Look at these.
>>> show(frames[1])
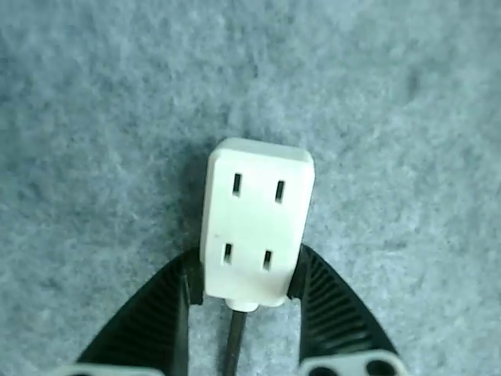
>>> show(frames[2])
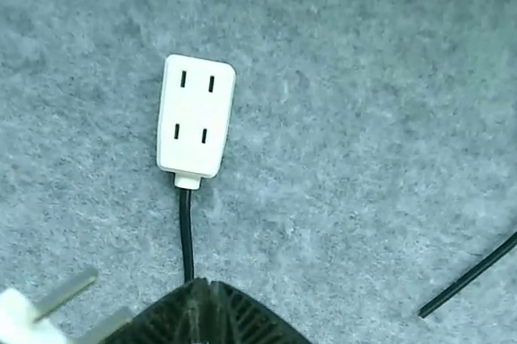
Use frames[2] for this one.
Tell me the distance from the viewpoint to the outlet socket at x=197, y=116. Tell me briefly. Estimated at 17.7cm.
